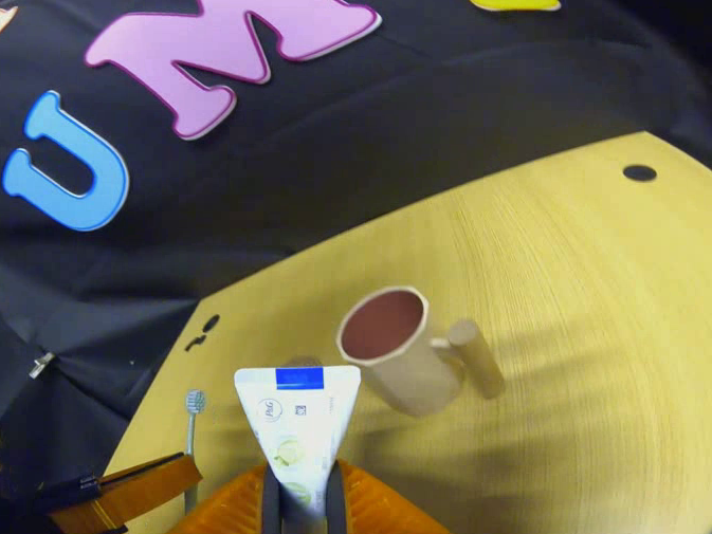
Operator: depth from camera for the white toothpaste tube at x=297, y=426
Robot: 11.5 cm
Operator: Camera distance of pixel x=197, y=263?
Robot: 70.8 cm
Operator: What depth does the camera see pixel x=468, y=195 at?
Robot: 55.0 cm
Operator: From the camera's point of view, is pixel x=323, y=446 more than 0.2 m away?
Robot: no
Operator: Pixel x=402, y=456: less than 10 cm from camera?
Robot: no
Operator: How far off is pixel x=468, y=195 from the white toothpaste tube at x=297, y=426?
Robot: 52.9 cm
